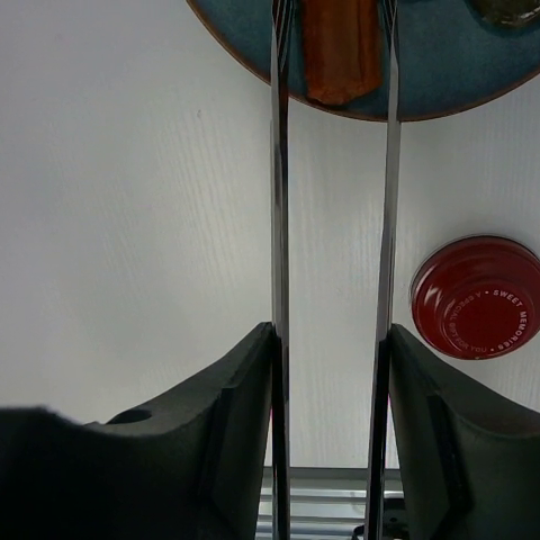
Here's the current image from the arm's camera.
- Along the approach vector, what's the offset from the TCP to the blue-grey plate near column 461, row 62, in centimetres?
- 12.4 centimetres
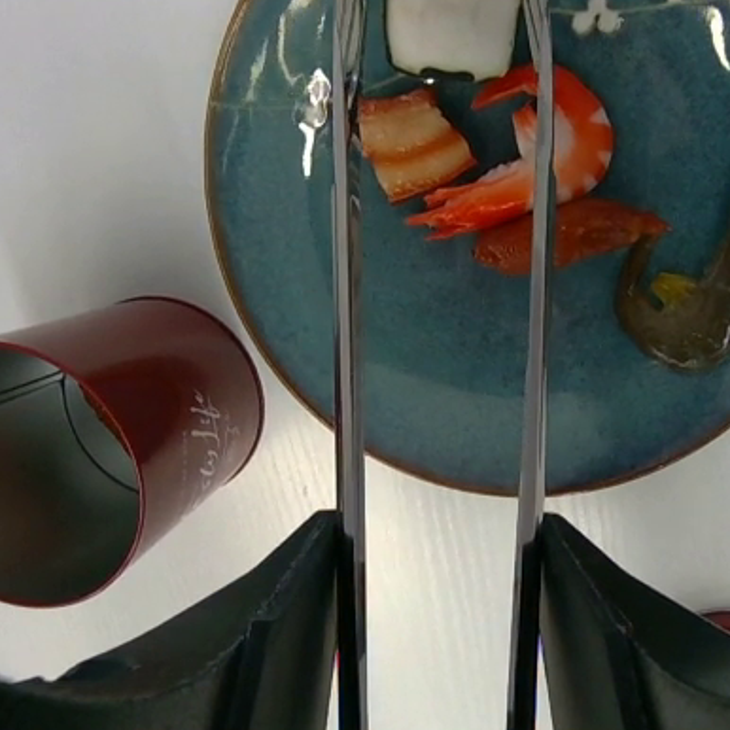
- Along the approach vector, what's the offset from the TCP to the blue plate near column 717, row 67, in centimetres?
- 16.0 centimetres
